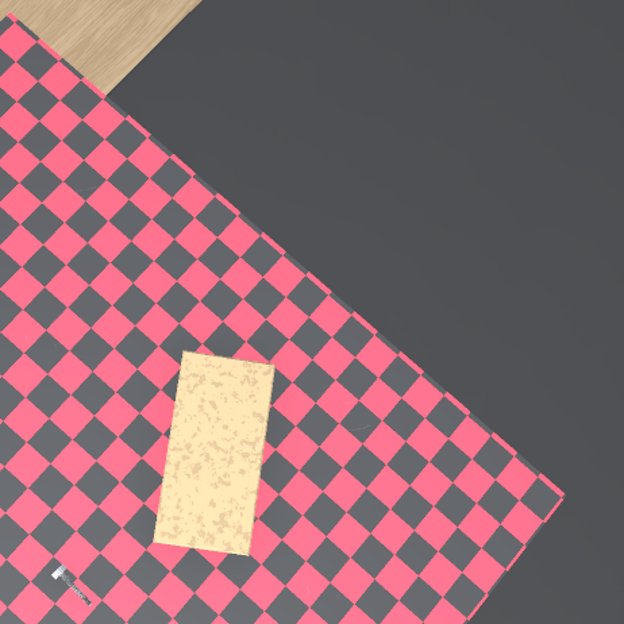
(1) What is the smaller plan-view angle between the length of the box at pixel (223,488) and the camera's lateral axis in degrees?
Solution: 83°
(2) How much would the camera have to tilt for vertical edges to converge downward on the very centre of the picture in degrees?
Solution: 16°
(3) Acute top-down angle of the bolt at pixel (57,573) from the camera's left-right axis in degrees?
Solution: 44°
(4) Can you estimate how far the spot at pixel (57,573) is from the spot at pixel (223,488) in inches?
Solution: 3 inches
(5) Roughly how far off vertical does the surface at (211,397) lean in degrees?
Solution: 90°
